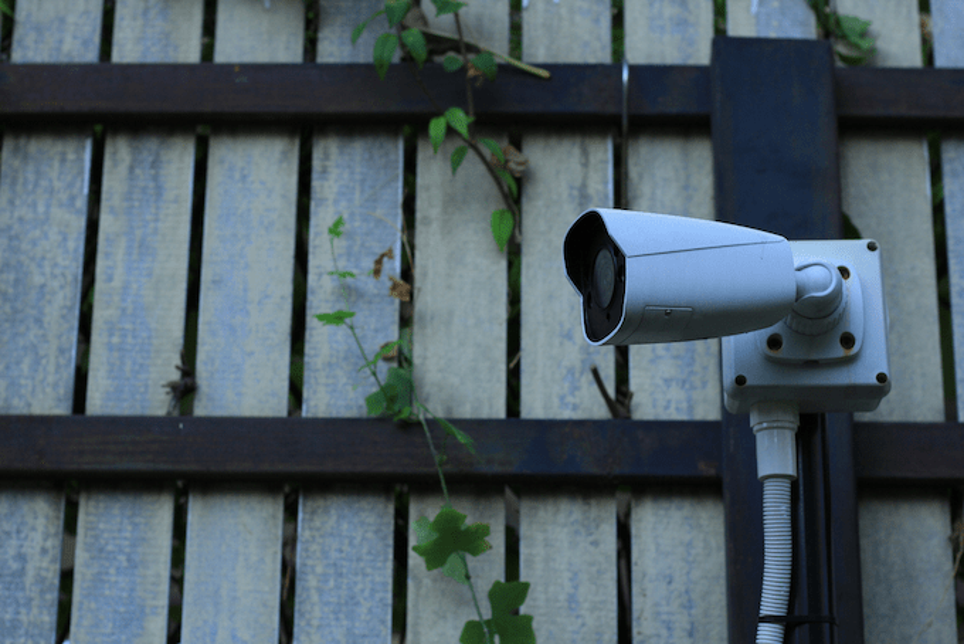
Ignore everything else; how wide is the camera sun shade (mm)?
83 mm
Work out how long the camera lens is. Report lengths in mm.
41 mm
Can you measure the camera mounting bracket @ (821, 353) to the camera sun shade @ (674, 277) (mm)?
145 mm
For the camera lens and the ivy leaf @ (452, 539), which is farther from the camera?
the ivy leaf
